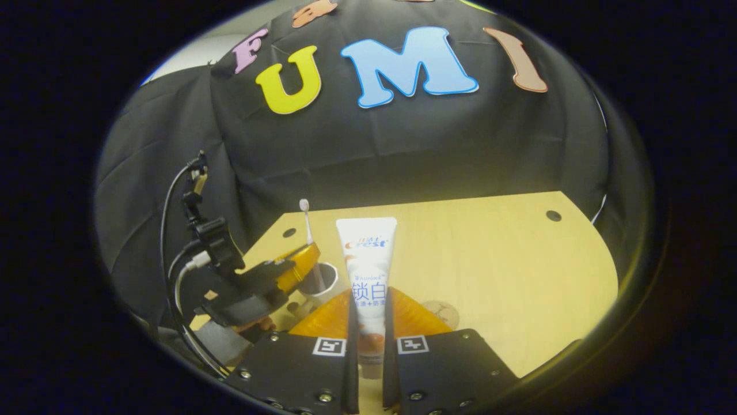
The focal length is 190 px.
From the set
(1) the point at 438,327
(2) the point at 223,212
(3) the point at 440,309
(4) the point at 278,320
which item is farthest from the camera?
(2) the point at 223,212

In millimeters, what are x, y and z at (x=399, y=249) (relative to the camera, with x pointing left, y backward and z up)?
(-77, -457, -107)

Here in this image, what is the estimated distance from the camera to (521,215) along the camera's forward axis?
41.1cm

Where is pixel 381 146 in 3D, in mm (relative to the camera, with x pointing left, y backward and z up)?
(-43, -598, 257)

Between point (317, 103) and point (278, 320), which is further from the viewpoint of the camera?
point (317, 103)

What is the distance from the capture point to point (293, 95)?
1.902 feet

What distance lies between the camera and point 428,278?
0.35 m

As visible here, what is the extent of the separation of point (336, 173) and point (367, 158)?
6.07 inches

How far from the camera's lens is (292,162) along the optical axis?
2.505 ft

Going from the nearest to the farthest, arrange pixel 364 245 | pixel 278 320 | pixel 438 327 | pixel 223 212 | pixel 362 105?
pixel 438 327, pixel 364 245, pixel 278 320, pixel 362 105, pixel 223 212

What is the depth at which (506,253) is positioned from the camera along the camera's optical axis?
330 millimetres

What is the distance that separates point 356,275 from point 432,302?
0.26m

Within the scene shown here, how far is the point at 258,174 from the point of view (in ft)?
2.89

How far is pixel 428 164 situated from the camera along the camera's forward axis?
57.6cm

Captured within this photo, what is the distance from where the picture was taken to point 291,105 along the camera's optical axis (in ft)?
2.00

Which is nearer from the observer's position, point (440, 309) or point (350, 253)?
point (350, 253)

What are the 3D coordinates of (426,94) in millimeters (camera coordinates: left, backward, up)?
(-174, -438, 404)

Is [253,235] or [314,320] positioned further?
[253,235]

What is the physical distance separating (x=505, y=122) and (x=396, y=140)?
378 mm

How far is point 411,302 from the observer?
0.365 ft

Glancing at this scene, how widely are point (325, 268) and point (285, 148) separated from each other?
2.230ft

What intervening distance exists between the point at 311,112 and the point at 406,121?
37.4cm

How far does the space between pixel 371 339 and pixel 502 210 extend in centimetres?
54.4
